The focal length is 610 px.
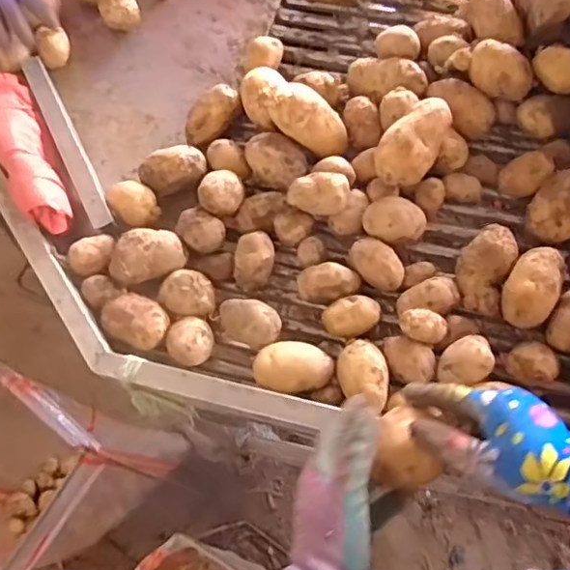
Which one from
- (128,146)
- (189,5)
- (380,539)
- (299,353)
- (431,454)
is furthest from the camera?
(380,539)

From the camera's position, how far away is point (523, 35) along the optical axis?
2.550ft

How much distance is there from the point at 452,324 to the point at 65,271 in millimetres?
453

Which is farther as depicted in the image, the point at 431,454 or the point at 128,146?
the point at 128,146

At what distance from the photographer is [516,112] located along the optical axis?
30.00 inches

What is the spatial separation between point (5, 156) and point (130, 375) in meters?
0.338

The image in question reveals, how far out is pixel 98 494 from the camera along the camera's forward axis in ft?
4.047

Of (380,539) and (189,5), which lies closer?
(189,5)

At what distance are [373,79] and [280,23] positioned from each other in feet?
0.722

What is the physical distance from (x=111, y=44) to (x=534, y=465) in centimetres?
85.9

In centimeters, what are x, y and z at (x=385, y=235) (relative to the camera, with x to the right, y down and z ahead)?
(11.9, -5.8, 70.2)

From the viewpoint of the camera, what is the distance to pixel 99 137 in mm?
864

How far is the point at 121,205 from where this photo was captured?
0.762m

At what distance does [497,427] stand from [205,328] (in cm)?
36.5

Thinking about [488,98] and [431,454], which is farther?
[488,98]

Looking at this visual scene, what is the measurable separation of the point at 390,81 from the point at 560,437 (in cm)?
52.2

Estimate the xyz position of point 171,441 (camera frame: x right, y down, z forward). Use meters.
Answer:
(-0.250, 0.348, 1.376)

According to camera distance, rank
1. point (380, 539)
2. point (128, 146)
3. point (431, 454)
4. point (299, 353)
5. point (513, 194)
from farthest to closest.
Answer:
point (380, 539) → point (128, 146) → point (513, 194) → point (299, 353) → point (431, 454)

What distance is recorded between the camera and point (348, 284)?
0.687 m

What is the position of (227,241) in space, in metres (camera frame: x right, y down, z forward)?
(-0.070, -0.055, 0.769)

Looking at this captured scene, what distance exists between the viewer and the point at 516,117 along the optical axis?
0.764m

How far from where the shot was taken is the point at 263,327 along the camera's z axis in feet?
2.235

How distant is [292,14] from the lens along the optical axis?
0.928 m
